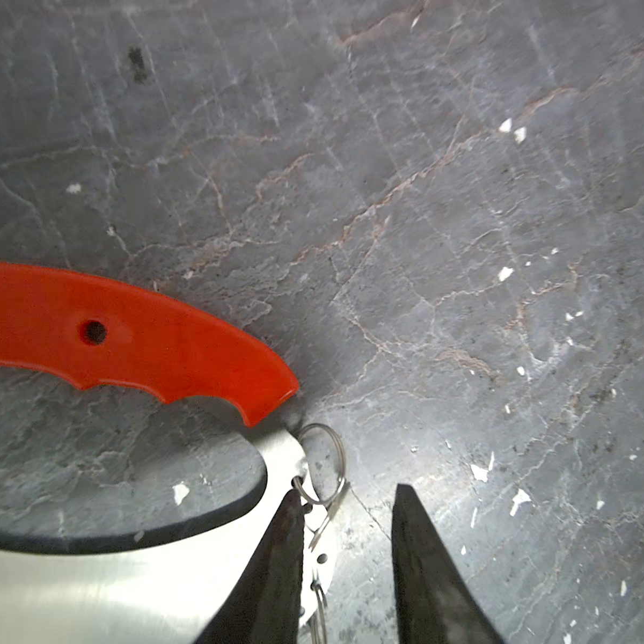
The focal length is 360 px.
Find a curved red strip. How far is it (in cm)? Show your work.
Position in the image: (58, 323)
Edge pixels: (59, 378), (75, 272)
Size in the image = √((75 − 59)² + (378 − 272)²) = 107 px
Real size ≈ 2.8 cm
Distance = focal length × real size ÷ size in the image = 360 × 2.8 ÷ 107 = 9.4 cm
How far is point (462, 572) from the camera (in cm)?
14.7
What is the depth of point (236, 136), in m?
0.11
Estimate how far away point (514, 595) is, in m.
0.15
